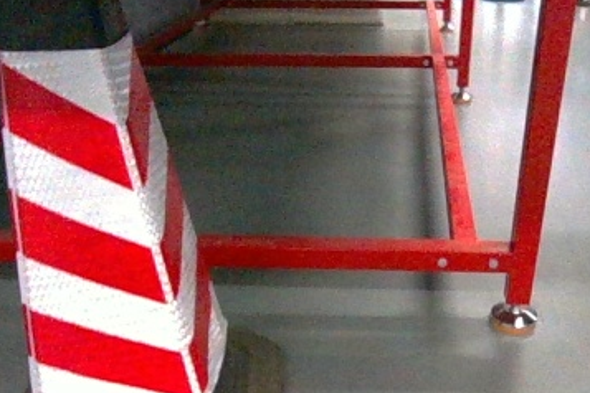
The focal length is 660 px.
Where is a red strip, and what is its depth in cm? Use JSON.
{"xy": [60, 127], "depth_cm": 63.6}
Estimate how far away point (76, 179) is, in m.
0.658
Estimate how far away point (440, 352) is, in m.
1.053
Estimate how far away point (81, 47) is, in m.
0.611
